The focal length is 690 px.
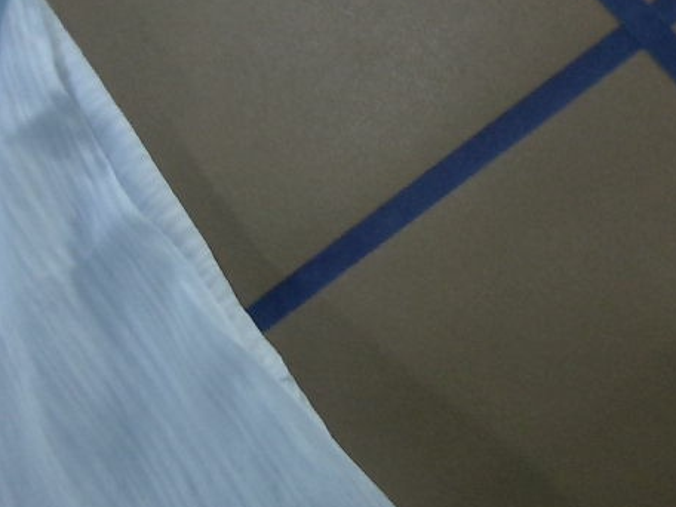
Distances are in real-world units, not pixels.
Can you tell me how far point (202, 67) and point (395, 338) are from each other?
4.51 inches

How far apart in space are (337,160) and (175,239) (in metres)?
0.057

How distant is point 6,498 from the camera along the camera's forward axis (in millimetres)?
211

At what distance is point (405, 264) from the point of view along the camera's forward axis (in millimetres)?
208

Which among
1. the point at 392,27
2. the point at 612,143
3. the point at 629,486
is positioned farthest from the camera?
the point at 392,27

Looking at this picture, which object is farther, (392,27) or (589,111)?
(392,27)

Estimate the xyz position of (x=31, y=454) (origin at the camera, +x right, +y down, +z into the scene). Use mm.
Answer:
(-95, 62, 211)

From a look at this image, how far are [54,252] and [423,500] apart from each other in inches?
5.45

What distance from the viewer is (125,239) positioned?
0.712 ft

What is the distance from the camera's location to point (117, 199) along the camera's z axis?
222 mm

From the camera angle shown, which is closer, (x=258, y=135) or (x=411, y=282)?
(x=411, y=282)

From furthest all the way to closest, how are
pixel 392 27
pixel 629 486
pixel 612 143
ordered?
1. pixel 392 27
2. pixel 612 143
3. pixel 629 486

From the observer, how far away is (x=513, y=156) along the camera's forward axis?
0.208m

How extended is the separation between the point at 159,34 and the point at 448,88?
10.4cm

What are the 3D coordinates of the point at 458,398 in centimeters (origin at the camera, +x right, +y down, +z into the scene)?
(3.5, 4.2, 19.6)

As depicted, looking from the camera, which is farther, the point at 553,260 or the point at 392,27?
the point at 392,27

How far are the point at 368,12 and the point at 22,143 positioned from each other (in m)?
0.124

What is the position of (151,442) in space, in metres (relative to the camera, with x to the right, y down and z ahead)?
(-0.056, 0.057, 0.205)

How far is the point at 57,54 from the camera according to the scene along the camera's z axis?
24.3 centimetres

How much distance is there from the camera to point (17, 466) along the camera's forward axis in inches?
8.35

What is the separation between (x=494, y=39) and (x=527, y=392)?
0.359 feet

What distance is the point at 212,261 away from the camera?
8.54 inches

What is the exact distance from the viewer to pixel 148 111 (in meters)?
0.240
